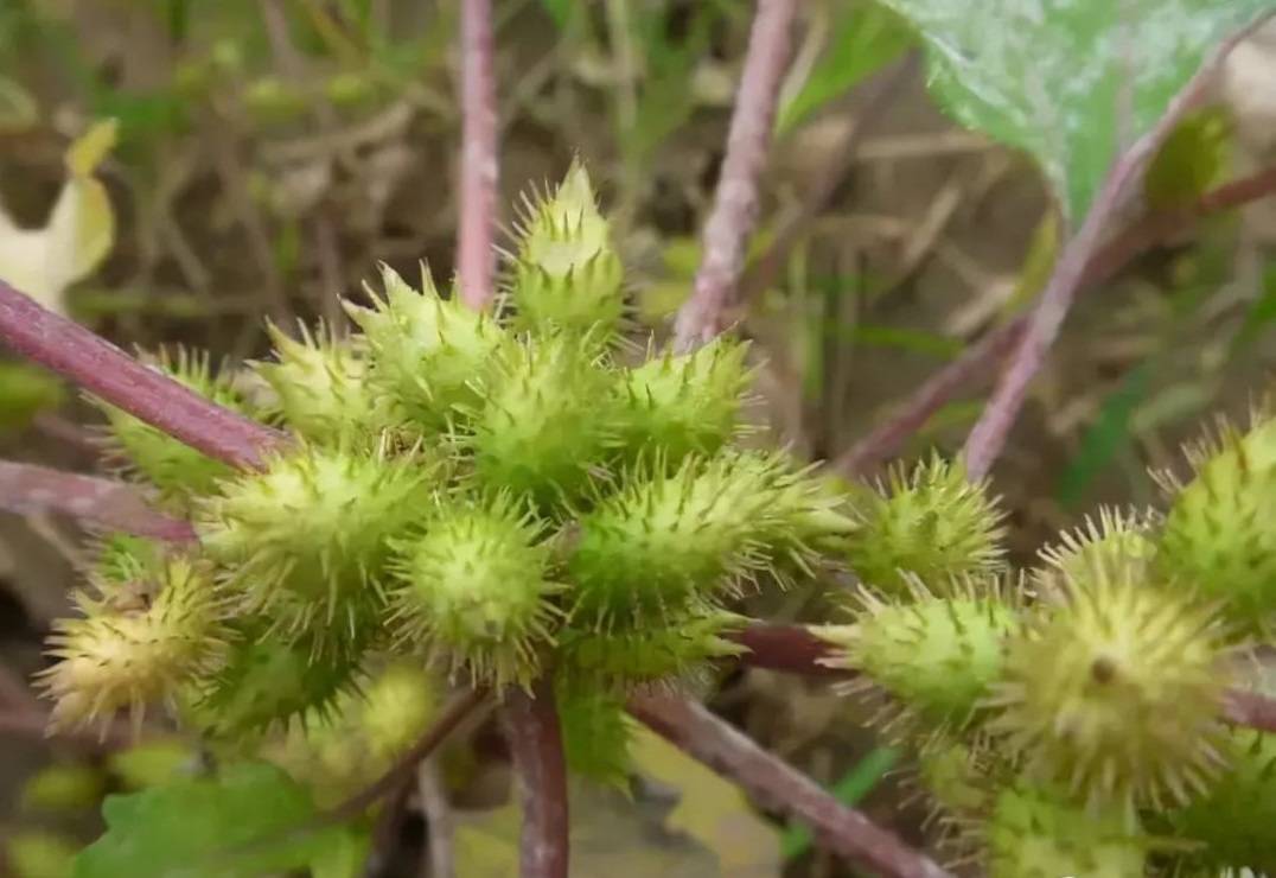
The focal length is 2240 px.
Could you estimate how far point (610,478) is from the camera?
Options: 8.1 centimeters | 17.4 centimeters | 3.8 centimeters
17.4 centimeters
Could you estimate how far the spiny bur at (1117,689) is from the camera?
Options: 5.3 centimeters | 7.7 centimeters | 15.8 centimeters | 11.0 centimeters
15.8 centimeters
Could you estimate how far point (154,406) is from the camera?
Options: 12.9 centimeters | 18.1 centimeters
18.1 centimeters
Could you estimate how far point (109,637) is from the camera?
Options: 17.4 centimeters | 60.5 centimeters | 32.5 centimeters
17.4 centimeters
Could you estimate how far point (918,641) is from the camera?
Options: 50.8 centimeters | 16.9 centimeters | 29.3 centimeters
16.9 centimeters
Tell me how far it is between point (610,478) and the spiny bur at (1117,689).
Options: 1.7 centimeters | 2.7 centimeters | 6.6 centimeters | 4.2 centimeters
4.2 centimeters
